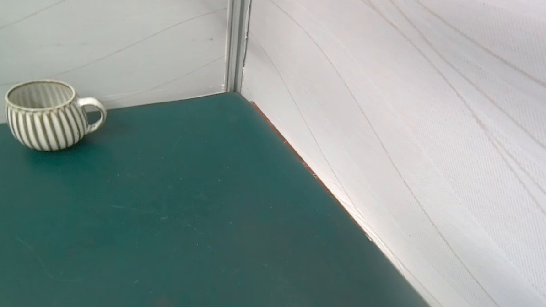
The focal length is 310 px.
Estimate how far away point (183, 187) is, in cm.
50.3
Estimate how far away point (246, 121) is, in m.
0.69
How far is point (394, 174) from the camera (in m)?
0.45
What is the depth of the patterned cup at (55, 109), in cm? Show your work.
True size ≈ 11.1 cm
Edge pixels: (55, 81), (55, 150)
Apparent size = 150 − 81 = 69 px
Distance = focal length × true size ÷ apparent size = 310 × 11.1 ÷ 69 = 49.9 cm
